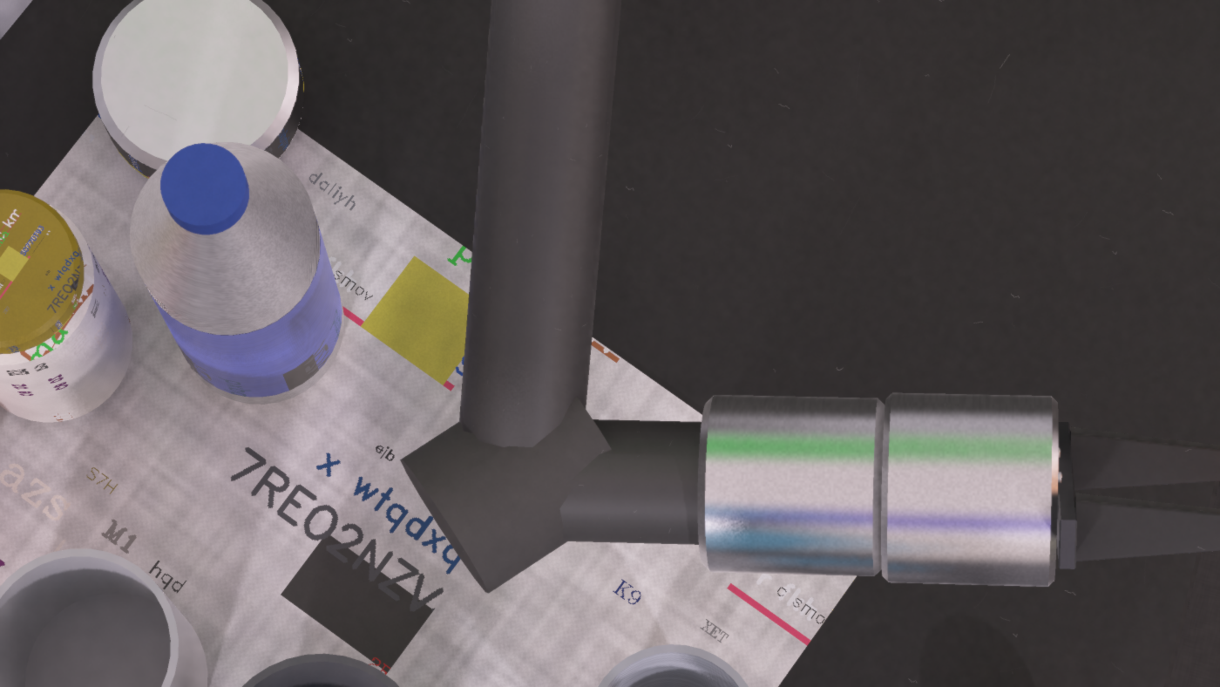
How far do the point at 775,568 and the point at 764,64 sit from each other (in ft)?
0.911

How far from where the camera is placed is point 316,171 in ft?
4.500

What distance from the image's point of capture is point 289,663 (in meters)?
1.230

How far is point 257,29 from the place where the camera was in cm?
134.8

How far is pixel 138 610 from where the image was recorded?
4.351 ft

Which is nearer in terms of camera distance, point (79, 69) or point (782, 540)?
point (782, 540)

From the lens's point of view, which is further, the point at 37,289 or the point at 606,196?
the point at 606,196

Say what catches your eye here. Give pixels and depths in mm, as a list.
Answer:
- bottle [239, 270]: 1183 mm

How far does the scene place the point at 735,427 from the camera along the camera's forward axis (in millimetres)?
1182

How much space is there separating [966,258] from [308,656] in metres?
0.333

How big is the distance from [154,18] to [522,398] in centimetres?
27.4

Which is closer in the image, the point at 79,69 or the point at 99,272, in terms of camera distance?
the point at 99,272

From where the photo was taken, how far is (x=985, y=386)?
4.447ft

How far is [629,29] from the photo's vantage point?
1388 millimetres

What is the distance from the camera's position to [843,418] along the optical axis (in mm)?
1182

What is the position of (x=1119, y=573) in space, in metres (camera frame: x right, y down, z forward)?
(0.209, 0.094, 1.339)

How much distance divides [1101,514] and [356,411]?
1.138 ft

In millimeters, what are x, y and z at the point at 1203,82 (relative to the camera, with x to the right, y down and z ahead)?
(251, -111, 1385)
